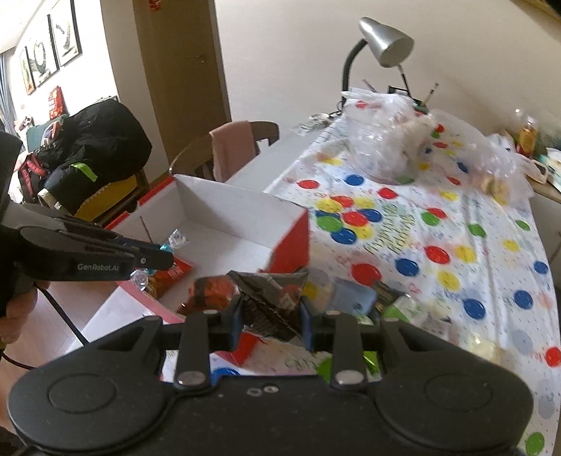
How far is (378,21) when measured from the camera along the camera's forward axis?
0.710m

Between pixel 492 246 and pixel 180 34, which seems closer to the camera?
pixel 492 246

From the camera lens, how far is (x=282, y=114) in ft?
3.727

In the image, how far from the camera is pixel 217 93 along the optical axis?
8.087 feet

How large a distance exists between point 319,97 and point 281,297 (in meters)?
1.065

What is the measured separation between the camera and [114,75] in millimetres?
1392

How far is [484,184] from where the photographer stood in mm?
531

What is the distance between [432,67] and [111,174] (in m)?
1.853

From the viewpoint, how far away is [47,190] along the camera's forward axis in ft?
3.741

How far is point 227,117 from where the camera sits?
2.683 metres

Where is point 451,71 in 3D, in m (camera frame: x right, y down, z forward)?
(0.618, -0.569, 0.701)

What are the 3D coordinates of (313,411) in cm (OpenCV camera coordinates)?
(0.7, 3.8, 4.6)

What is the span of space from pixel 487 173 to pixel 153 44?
2.288m

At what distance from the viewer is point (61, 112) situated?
72.89 inches

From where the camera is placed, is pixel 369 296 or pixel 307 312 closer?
pixel 307 312

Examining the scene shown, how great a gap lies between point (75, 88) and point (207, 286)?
2.559 meters
